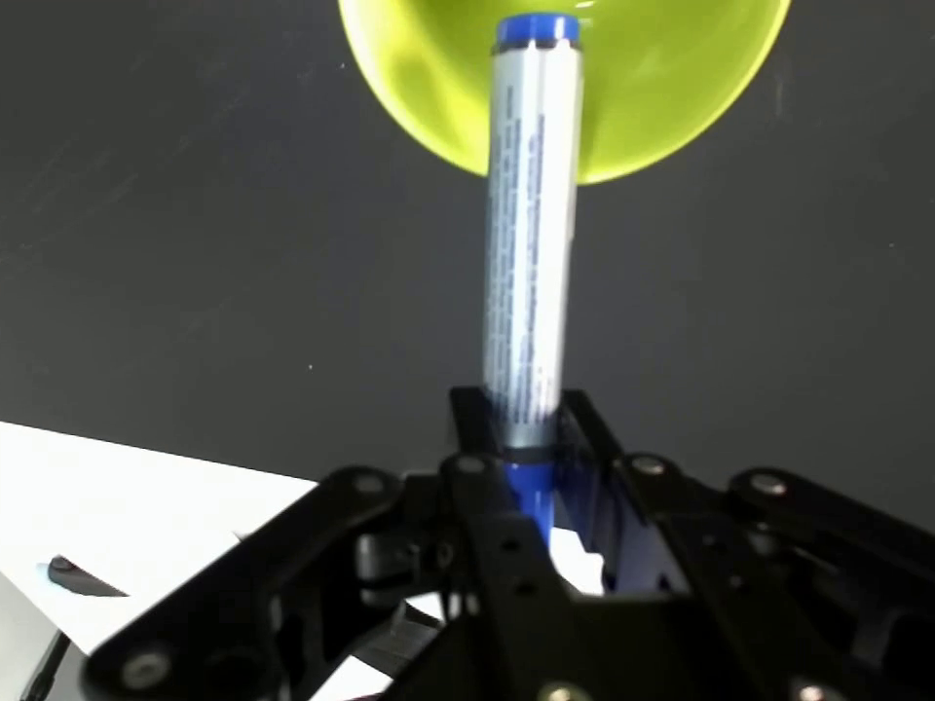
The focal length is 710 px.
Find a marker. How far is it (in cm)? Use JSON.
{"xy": [535, 89], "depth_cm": 13.7}
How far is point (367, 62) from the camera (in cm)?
15.5
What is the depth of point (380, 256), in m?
0.334
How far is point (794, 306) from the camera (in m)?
0.298
